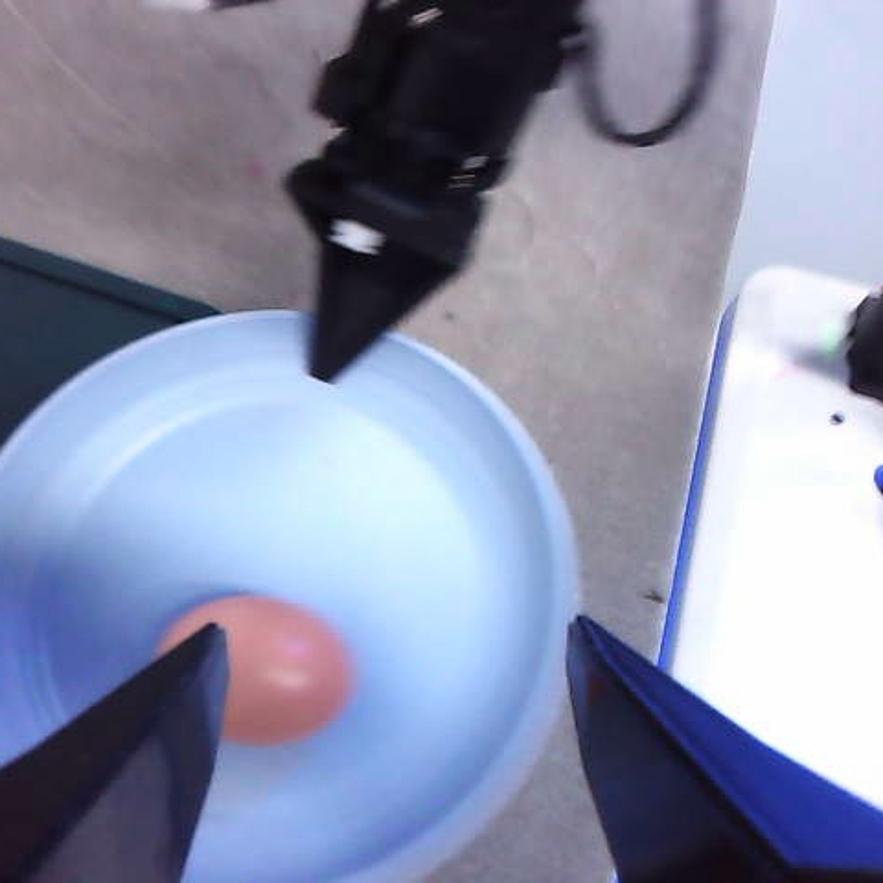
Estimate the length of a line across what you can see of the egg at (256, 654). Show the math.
Physical size ≈ 5.2 cm
Edges: (215, 602), (316, 731)
Apparent size = √((316 - 215)² + (731 - 602)²) = 164 px
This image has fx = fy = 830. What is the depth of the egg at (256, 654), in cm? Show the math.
Depth = focal length · physical size / apparent size = 830 · 5.2 / 164 = 26.3 cm
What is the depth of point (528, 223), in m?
0.450
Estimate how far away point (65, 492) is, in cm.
28.2
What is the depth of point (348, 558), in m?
0.294
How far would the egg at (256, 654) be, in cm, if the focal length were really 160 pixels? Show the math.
Depth = focal length · physical size / apparent size = 160 · 5.2 / 164 = 5.1 cm
